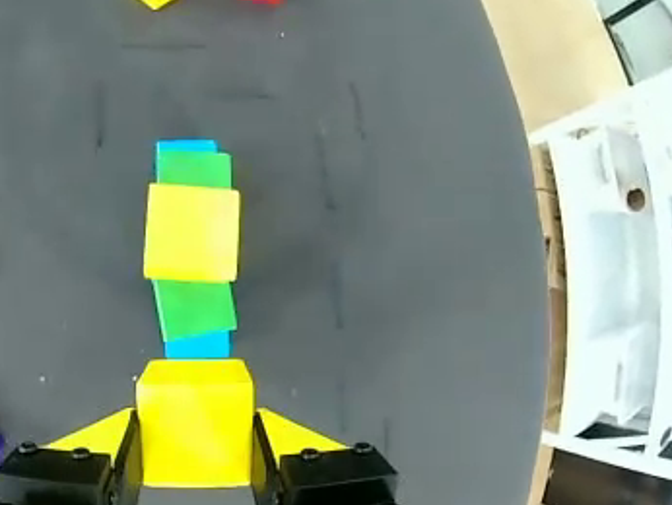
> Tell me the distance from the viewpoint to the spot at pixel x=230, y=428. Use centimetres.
9.3 cm
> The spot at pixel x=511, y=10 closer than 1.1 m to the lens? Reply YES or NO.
NO
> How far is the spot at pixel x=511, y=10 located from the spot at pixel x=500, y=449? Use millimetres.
1901 mm
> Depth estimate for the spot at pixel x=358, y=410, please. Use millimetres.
236 mm
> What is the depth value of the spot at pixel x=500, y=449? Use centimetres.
28.8 cm
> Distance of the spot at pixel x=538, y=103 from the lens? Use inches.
58.1 in
